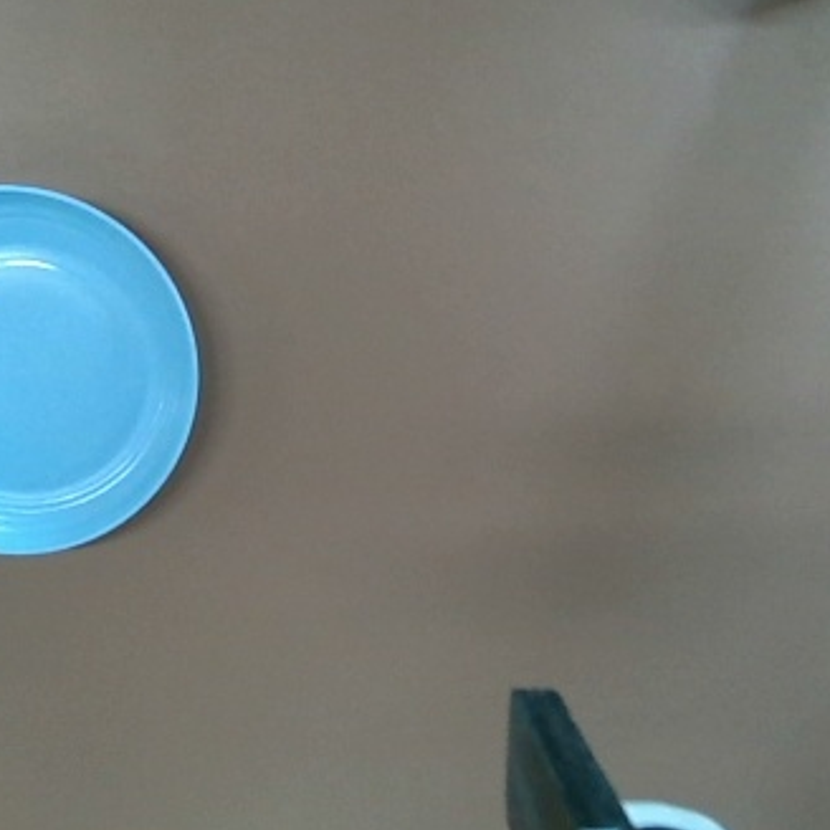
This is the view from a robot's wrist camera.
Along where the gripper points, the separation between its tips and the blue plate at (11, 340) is 0.376 m.
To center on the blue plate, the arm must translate left.
